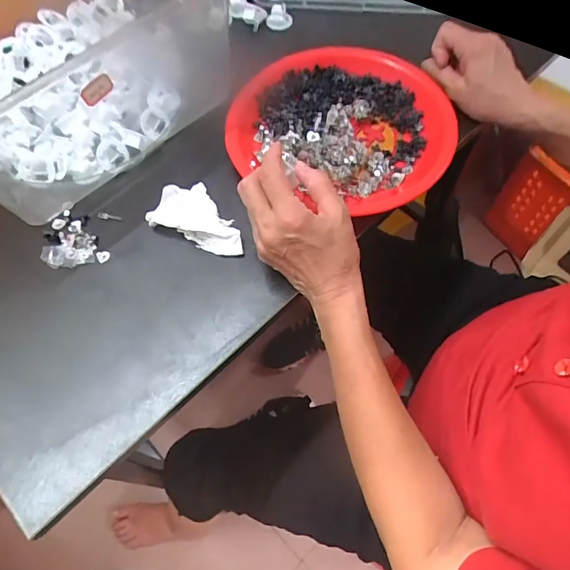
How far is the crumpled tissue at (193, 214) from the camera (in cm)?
43.5
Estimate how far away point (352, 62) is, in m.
0.437
